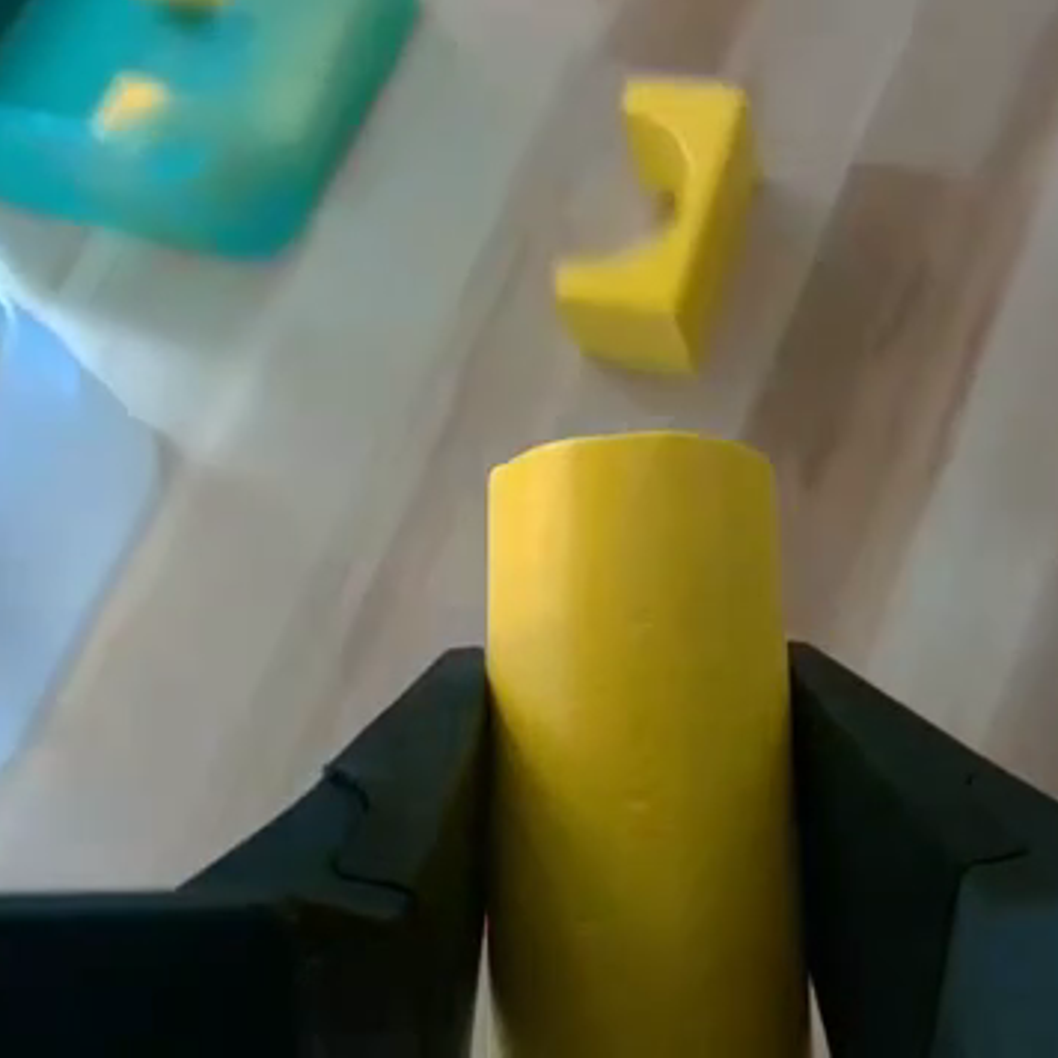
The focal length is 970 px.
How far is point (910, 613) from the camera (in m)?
0.197
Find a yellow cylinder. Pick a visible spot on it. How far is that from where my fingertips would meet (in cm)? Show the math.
Where the fingertips would meet: at (628, 700), depth ~ 11.0 cm
Yellow cylinder: at (643, 735), depth ~ 8.2 cm
Ahead = object depth - fingertip depth = 8.2 - 11.0 = -2.8 cm
Right of the fingertips ~ -0.1 cm
Down from the fingertips ~ -0.2 cm
Straight-line distance = sqrt(ahead**2 + right**2 + down**2) = sqrt((-2.8)**2 + (-0.1)**2 + (-0.2)**2) = 2.8 cm
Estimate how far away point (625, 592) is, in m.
0.085
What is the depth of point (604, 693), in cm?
8.3
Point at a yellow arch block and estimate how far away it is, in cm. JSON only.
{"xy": [696, 227], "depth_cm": 21.0}
